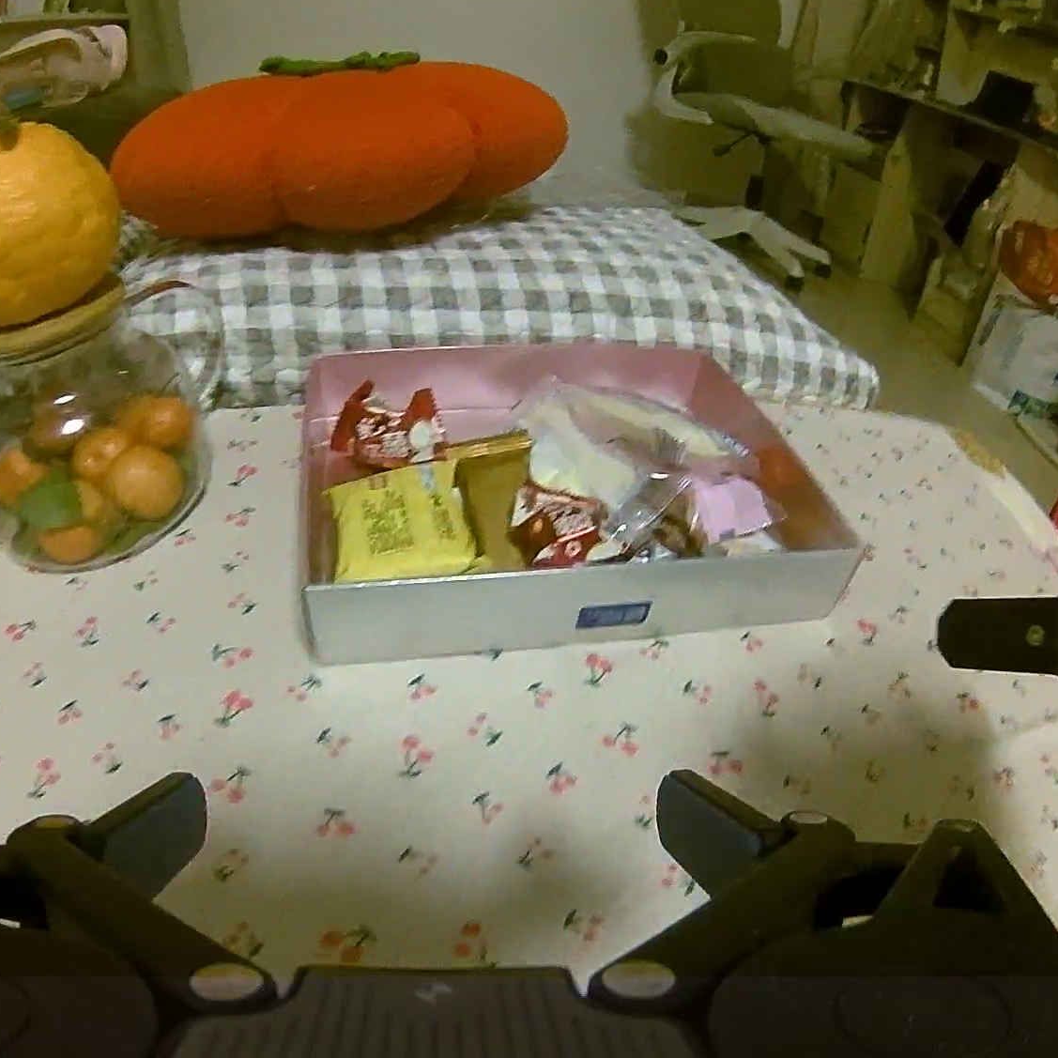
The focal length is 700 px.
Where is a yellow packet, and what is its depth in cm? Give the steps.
Location: (402, 526)
Endpoints: (336, 532), (464, 516)
Apparent span = sqrt((464 - 336)^2 + (532 - 516)^2) = 129 px
Actual span ≈ 5.3 cm
Depth = focal length * actual span / apparent span = 700 * 5.3 / 129 = 28.8 cm
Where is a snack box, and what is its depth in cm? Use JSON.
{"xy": [501, 610], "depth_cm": 27.4}
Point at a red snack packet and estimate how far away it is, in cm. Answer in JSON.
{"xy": [371, 433], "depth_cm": 35.6}
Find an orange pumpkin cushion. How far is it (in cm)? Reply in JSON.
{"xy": [340, 148], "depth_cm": 36.2}
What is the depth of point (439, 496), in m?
0.295
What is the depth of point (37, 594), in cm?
31.6
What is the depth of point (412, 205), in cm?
40.8
